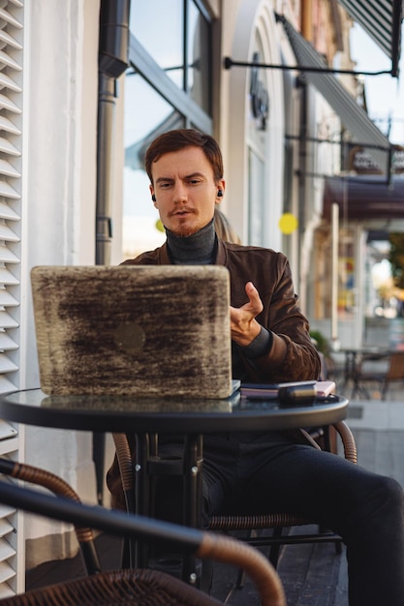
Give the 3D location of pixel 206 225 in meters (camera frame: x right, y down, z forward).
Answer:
(0.01, -0.23, 2.66)

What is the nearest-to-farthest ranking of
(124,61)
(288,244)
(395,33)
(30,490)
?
(30,490) < (124,61) < (395,33) < (288,244)

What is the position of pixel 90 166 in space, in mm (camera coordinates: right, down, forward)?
(-508, -620, 4043)

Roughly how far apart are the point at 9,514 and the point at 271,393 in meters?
1.17

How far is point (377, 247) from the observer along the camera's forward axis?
1687 inches

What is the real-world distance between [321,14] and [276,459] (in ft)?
61.2

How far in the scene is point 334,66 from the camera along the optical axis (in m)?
23.3

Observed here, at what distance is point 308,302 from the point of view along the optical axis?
63.3 ft

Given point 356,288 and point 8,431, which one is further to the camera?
point 356,288

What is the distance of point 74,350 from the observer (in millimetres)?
1881

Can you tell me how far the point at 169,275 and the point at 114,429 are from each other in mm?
331

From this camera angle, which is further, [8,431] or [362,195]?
[362,195]

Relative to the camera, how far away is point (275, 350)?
231 centimetres

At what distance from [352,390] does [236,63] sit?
24.1ft

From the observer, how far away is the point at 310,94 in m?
14.1

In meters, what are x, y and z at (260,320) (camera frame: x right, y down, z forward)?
(0.17, 0.05, 2.65)

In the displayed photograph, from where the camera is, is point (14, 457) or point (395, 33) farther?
point (395, 33)

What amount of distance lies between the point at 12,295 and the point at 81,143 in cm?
118

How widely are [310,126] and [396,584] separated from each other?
12.6 meters

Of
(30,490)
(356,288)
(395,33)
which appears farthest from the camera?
(356,288)

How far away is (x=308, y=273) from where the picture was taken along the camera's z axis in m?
19.4

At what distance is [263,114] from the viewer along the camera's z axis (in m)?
9.91

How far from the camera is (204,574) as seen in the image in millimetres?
2139
